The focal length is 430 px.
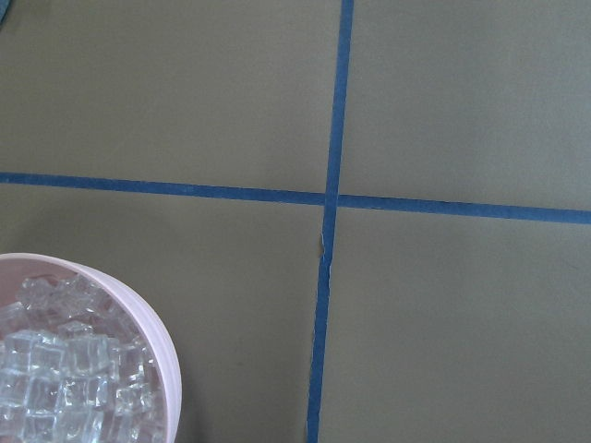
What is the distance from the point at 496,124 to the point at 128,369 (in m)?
0.33

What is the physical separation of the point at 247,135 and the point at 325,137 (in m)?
0.07

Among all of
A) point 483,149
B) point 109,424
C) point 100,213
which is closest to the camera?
point 109,424

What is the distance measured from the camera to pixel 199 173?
361 mm

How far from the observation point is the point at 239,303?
351 millimetres

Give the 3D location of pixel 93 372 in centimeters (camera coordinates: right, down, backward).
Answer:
(-14.4, 10.8, -30.3)

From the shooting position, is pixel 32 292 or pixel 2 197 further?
pixel 2 197

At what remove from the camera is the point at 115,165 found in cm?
37.1

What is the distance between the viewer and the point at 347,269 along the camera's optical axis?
0.34 meters

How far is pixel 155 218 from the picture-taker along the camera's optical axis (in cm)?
36.4

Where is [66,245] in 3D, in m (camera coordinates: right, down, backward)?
(-0.200, 0.022, -0.372)

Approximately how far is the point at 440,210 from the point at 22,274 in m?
0.32

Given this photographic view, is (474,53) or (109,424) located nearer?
(109,424)

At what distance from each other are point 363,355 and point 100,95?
316 millimetres

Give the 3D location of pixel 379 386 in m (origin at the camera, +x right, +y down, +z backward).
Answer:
(0.065, 0.131, -0.335)

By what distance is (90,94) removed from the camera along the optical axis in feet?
1.24

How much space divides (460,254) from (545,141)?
109mm

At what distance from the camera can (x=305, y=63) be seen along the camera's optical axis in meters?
0.36

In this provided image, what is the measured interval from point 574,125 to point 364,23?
0.18 m

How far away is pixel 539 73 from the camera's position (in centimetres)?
33.4

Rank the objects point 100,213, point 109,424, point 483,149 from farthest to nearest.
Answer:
point 100,213 → point 483,149 → point 109,424

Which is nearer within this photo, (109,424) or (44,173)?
(109,424)

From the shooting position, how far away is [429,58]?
1.130 feet
